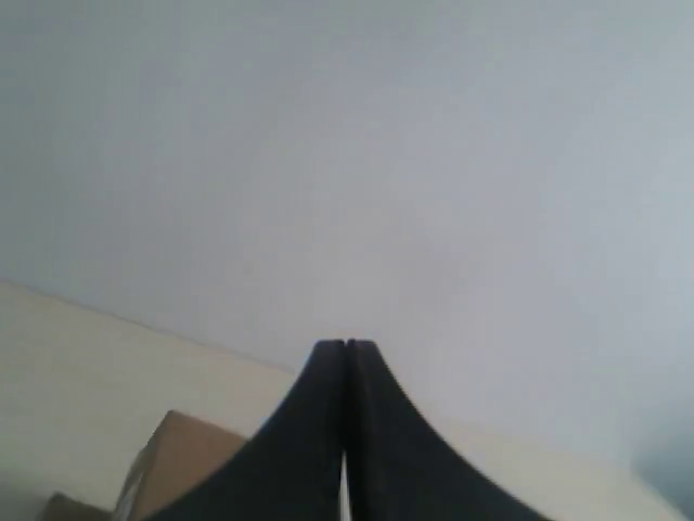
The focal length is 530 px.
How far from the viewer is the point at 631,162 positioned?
2.509ft

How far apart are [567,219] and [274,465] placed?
0.785 metres

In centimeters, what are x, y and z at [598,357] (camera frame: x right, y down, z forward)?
(42.9, 20.5, 91.3)

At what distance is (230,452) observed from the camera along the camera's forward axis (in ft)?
1.294

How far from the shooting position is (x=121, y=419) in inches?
20.80

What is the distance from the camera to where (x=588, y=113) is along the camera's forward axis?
0.719 metres

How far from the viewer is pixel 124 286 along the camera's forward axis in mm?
674

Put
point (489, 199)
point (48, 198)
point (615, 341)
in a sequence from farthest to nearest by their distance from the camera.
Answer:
point (615, 341) > point (489, 199) > point (48, 198)

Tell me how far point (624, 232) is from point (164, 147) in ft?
2.180

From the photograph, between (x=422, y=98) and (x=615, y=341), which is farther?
(x=615, y=341)

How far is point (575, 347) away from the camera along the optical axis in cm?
89.1

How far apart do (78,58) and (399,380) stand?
615mm

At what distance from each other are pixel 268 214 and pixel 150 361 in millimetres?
226

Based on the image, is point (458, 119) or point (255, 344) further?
point (255, 344)

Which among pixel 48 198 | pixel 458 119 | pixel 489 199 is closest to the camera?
pixel 48 198

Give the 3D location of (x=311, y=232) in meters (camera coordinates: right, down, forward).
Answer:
(-0.044, -0.005, 0.705)

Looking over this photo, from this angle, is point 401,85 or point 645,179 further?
point 645,179

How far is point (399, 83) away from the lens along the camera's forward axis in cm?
64.8

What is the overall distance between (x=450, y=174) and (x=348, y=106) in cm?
16.8

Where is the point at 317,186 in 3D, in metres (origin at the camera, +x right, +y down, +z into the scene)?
(-0.036, -0.064, 0.679)

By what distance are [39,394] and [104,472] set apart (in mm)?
107

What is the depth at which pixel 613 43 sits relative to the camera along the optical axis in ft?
2.257

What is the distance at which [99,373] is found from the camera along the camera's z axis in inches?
22.61
